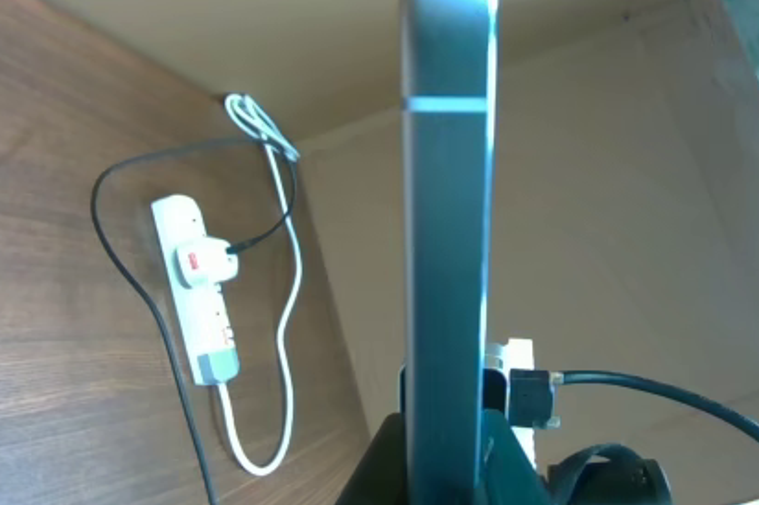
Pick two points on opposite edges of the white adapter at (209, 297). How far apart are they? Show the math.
True size ≈ 20.2 cm
Edge pixels: (185, 196), (229, 379)
Apparent size = √((229 − 185)² + (379 − 196)²) = 188 px
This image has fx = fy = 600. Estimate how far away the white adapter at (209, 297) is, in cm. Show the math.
Distance = focal length × true size / apparent size = 600 × 20.2 / 188 = 64.5 cm
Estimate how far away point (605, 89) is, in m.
0.969
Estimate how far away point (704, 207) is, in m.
0.915
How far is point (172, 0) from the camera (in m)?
0.636
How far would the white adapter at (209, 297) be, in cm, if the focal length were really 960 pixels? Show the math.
Distance = focal length × true size / apparent size = 960 × 20.2 / 188 = 103.1 cm
